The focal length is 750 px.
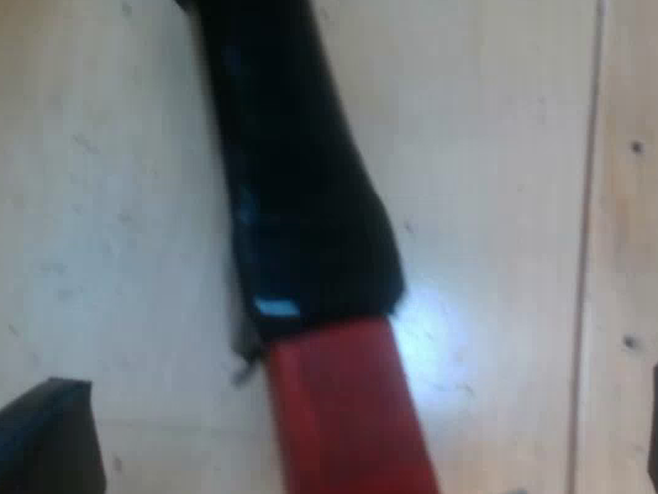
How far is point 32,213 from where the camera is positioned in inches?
10.61

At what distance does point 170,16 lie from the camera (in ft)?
0.935

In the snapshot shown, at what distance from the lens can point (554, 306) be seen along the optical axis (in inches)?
10.17

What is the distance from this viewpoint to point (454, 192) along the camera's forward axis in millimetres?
269

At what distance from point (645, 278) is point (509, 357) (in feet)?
0.182

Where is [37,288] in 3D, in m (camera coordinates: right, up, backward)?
(-0.101, -0.014, -0.264)

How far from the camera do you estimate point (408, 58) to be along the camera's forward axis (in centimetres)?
28.0

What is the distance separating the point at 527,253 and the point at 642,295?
0.136 feet

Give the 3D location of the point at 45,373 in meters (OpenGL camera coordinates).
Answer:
(-0.096, -0.043, -0.257)

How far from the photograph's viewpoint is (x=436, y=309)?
259 mm

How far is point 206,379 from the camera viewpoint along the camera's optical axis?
255mm

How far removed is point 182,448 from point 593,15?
21.7 centimetres

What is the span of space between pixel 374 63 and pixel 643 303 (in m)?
0.129

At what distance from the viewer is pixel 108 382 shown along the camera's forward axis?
0.840ft

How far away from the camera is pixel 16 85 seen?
11.01 inches

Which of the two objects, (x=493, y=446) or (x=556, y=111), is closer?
(x=493, y=446)

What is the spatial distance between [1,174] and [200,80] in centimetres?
7.8

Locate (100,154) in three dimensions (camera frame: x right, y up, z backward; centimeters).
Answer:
(-8.2, 3.3, -27.4)

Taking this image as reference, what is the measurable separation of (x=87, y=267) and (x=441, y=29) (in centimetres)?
15.6

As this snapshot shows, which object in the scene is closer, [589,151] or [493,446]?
[493,446]
